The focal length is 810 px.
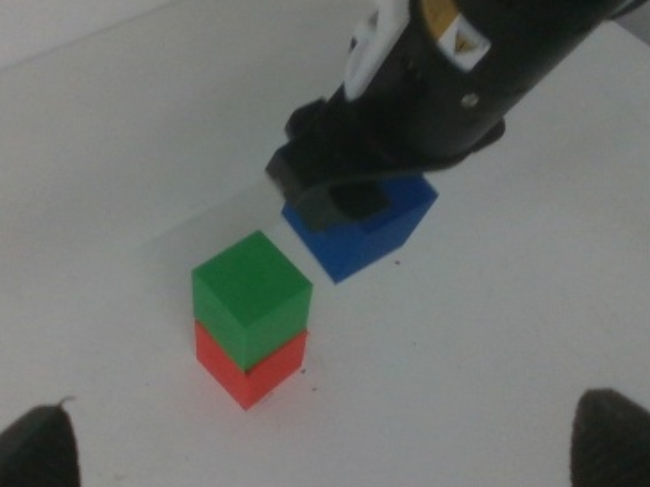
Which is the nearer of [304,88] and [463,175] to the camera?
[463,175]

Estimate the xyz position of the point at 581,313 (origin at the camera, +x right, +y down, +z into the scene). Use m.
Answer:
(0.186, 0.051, 0.595)

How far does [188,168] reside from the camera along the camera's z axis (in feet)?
2.131

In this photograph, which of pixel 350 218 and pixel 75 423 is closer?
pixel 350 218

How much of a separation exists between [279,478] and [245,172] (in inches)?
10.13

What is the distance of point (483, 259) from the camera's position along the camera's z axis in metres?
0.614

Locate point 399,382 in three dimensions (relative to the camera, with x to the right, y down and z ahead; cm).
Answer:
(5.0, 9.4, 54.5)

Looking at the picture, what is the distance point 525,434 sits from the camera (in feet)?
1.746

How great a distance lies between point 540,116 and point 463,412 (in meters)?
0.300

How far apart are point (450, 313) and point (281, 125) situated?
0.222 m

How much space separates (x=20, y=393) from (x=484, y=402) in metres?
0.303

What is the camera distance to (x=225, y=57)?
731mm

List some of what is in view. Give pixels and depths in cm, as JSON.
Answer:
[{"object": "blue cube", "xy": [363, 229], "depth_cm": 38.8}]

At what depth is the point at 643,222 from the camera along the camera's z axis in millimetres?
653

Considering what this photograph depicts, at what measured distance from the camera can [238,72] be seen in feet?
2.364

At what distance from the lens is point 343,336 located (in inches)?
22.14

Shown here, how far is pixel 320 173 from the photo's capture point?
1.072 feet
